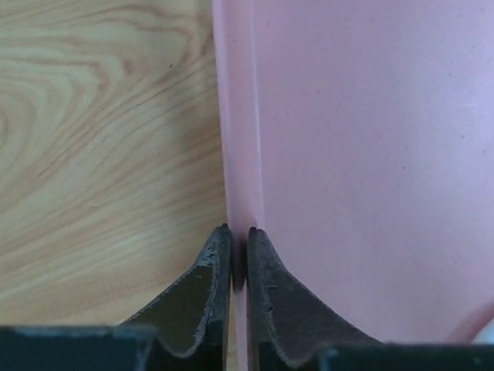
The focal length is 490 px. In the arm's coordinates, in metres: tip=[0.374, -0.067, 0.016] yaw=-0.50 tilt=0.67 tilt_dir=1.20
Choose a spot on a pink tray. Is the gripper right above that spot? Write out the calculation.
Pink tray: at (464, 49)
Going straight down, the gripper lands at: (241, 234)
Offset right in the image ~ 0.062 m
Offset up in the image ~ 0.058 m
Image right, in the arm's axes = (cos(yaw), sin(yaw)) = (cos(-0.50), sin(-0.50)) = (0.878, -0.479)
Image up, in the arm's axes = (-sin(yaw), cos(yaw)) = (0.479, 0.878)
Move = offset right * image right + offset up * image up = 0.062 * (0.878, -0.479) + 0.058 * (0.479, 0.878) = (0.082, 0.021) m
Target = tip + move = (0.374, -0.067) + (0.082, 0.021) = (0.456, -0.046) m
Distance to move = sqrt(0.082**2 + 0.021**2) = 0.085 m
Lined up (within 0.02 m)? 0.085 >= 0.02, so no
